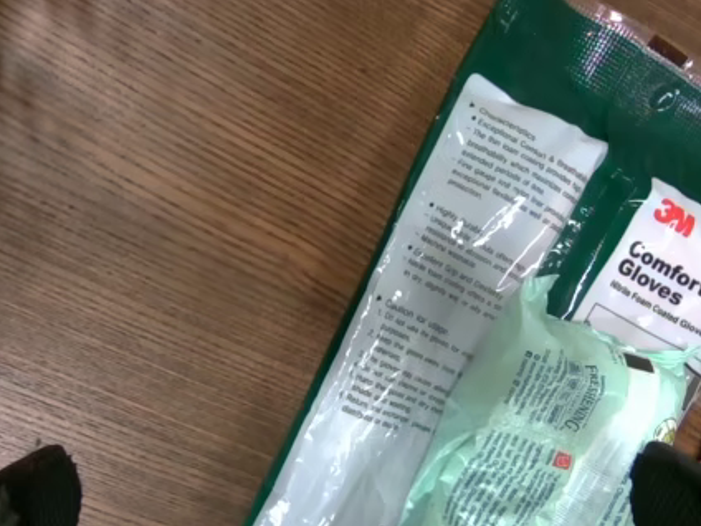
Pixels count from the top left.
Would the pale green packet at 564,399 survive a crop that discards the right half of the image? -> No
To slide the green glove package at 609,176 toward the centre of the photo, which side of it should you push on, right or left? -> Right
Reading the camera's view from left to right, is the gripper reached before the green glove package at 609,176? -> Yes
